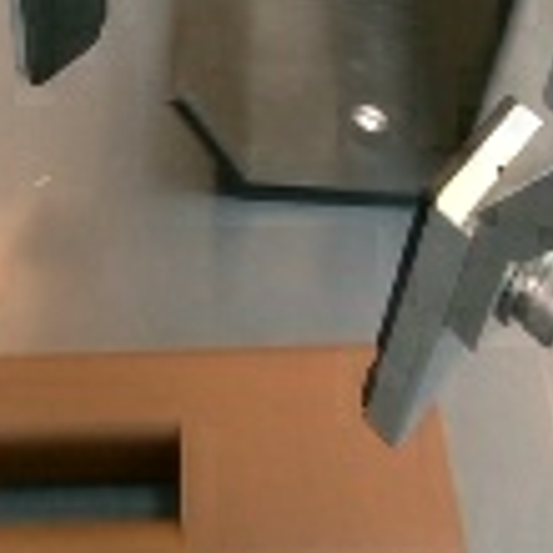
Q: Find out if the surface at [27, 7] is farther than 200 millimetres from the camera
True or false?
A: False
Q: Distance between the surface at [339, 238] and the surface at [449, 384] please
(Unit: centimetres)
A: Around 5.6 centimetres.
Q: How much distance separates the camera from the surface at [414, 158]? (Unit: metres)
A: Roughly 0.306 metres.
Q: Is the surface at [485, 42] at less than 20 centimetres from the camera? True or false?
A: False
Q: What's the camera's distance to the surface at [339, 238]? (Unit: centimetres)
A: Approximately 29.3 centimetres.
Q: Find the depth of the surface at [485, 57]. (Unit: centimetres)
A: About 26.6 centimetres from the camera.
